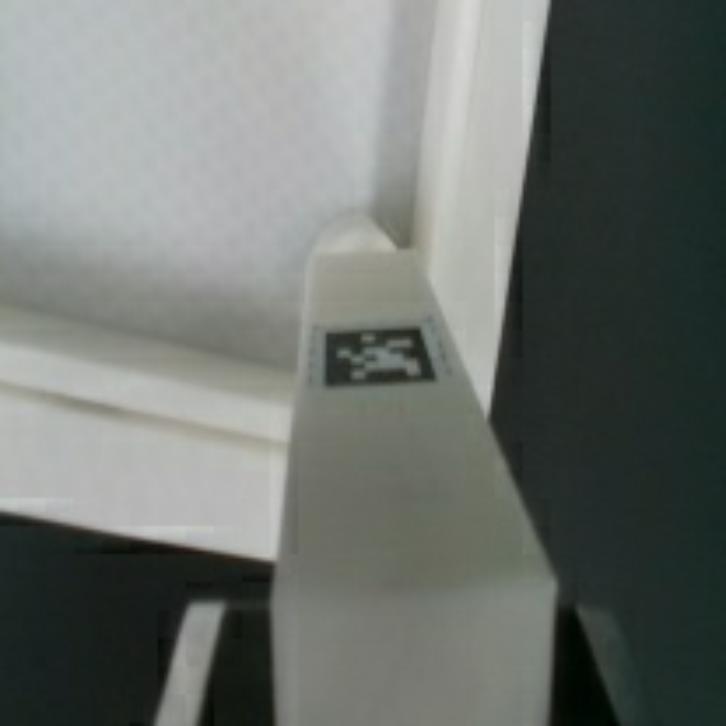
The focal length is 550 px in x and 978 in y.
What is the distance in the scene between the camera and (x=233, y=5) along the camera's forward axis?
0.180 meters

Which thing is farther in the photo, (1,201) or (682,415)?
(682,415)

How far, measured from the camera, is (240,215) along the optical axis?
0.624 ft

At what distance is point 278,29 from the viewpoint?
184mm

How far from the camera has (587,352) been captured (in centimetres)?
22.2

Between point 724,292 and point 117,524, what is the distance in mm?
236

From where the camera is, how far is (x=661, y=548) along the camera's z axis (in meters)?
0.243

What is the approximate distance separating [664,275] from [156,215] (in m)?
0.194

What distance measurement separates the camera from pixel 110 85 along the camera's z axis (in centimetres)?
17.7

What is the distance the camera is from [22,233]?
179mm

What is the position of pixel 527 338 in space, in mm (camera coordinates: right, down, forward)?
(64, -5, 216)

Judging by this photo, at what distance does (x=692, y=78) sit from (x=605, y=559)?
114mm

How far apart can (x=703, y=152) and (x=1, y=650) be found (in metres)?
0.285

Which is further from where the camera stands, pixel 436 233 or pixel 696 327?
pixel 696 327

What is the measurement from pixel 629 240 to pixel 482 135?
0.268ft

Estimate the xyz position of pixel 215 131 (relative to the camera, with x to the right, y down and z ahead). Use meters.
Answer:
(-0.049, -0.044, 0.185)

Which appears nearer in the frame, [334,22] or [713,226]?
[334,22]

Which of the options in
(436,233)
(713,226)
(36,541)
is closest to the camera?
(436,233)

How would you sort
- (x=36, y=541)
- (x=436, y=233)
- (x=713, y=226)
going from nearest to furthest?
1. (x=436, y=233)
2. (x=36, y=541)
3. (x=713, y=226)

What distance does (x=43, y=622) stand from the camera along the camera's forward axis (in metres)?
0.202

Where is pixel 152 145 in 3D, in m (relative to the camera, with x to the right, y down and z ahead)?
(-0.069, -0.040, 0.182)

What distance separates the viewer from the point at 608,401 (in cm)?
22.7

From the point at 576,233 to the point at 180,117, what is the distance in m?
0.147
